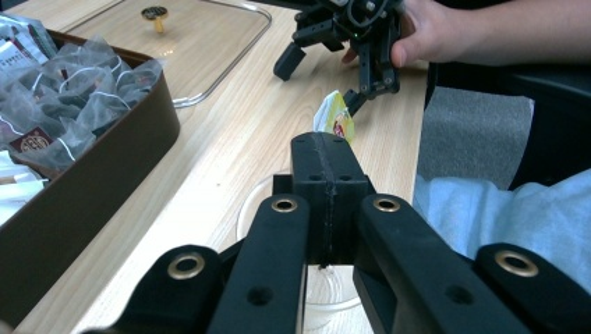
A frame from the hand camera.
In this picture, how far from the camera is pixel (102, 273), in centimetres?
20.7
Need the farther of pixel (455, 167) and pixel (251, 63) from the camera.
pixel (455, 167)
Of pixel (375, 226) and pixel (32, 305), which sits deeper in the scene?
pixel (32, 305)
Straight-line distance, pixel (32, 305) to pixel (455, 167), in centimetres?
118.2
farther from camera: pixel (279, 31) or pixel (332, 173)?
pixel (279, 31)
